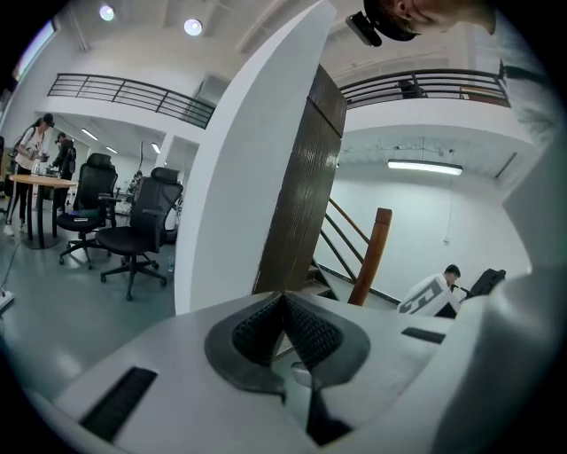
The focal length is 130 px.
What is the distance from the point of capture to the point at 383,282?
1.969 meters

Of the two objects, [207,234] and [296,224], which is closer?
[207,234]

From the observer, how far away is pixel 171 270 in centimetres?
127.4

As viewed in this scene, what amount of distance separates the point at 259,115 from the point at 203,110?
5213mm

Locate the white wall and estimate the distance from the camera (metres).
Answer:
(256, 160), 0.170 metres

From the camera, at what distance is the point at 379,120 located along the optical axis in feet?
4.021

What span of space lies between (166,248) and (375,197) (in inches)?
154.75

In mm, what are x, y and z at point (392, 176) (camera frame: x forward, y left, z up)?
(2082, -2156, 936)

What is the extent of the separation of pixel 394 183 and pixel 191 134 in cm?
520.9

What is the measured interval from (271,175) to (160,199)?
157.5 cm

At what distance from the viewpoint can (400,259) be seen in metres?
1.831

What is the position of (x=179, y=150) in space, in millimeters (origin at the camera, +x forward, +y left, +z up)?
(3808, 3732, 2730)

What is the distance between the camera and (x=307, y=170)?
229 mm

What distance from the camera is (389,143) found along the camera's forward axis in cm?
160.9

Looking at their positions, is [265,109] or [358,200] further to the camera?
[358,200]

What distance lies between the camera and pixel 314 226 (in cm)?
27.5

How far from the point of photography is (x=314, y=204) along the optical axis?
10.19 inches

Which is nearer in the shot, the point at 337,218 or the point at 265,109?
the point at 265,109
